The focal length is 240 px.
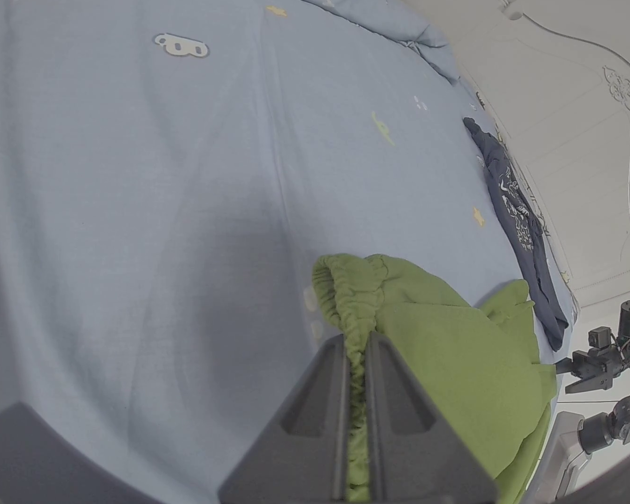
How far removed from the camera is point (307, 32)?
0.877 ft

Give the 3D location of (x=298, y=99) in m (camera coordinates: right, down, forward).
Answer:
(-0.021, -0.149, 0.213)

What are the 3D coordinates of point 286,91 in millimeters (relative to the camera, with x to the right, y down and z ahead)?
(-33, -155, 208)

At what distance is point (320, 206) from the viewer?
18.7 cm

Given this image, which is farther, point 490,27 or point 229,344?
point 490,27

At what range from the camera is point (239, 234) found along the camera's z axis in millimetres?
149

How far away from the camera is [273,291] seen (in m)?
0.149

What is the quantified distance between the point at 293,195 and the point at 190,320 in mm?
107

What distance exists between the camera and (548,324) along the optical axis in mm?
366

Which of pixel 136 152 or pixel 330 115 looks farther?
pixel 330 115

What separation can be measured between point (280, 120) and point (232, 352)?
0.588 feet

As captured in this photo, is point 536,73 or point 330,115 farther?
point 536,73

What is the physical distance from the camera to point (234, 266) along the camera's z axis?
143 millimetres

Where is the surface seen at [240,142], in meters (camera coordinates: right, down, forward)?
(-0.057, -0.079, 0.167)

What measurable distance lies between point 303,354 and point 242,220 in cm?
9.0

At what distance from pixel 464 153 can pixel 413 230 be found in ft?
1.069

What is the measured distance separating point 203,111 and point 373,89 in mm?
258

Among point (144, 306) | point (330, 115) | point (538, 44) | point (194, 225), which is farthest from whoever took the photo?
point (538, 44)

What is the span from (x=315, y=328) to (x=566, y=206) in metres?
1.027

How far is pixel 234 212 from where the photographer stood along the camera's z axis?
0.152 meters

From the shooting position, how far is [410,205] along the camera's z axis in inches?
9.80

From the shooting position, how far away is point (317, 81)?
23.8 centimetres

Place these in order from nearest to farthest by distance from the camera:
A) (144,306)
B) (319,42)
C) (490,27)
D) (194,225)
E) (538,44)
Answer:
(144,306) < (194,225) < (319,42) < (538,44) < (490,27)
